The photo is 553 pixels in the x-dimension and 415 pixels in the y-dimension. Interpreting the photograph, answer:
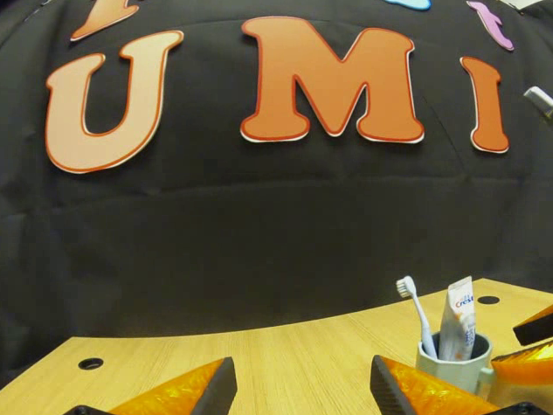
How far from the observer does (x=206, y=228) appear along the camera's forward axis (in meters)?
0.508

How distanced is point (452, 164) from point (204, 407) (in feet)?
2.286

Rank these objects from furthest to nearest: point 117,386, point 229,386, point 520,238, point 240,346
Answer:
point 520,238 → point 240,346 → point 117,386 → point 229,386

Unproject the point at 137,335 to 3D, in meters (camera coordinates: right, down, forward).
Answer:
(-0.315, 0.303, 0.501)

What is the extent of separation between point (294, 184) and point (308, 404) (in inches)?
16.51

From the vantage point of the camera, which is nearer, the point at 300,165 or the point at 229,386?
the point at 229,386

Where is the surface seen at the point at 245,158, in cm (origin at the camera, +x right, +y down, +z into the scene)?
(-5.9, -10.4, 51.1)

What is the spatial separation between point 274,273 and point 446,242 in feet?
1.381

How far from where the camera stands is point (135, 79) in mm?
472

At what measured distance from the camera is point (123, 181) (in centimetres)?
48.0

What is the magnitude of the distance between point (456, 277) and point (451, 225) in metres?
0.160

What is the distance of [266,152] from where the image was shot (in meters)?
0.516

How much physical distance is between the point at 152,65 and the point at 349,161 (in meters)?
0.478

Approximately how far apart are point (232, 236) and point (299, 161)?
20.4 cm

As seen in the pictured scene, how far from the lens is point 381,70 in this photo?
0.530 meters

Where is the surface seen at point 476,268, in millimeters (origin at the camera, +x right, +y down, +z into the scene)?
(541, 172, 600)

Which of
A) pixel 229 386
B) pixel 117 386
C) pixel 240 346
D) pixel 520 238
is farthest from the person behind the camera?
pixel 520 238

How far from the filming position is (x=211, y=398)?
0.093 m

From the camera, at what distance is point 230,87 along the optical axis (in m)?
0.502

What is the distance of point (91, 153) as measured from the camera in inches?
18.21

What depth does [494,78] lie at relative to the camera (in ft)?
1.884
